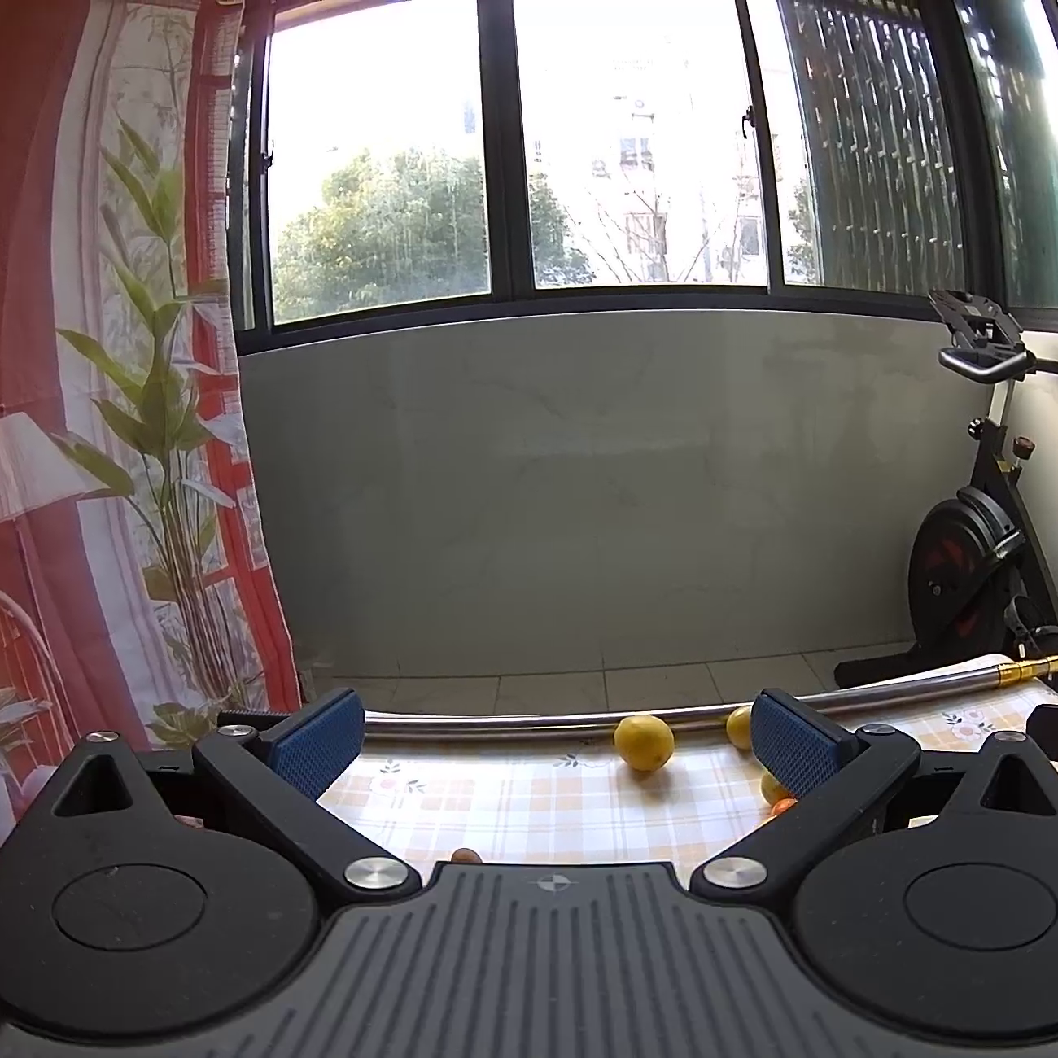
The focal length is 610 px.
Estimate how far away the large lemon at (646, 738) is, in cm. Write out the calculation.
Real span ~ 5.3 cm
Endpoints: (624, 760), (663, 722)
Span in pixels = sqrt((663 - 624)**2 + (760 - 722)**2) = 54 px
Depth = focal length * real span / span in pixels = 610 * 5.3 / 54 = 59.9 cm
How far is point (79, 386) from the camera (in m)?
0.590
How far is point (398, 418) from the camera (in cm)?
152.4
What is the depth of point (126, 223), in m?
0.618
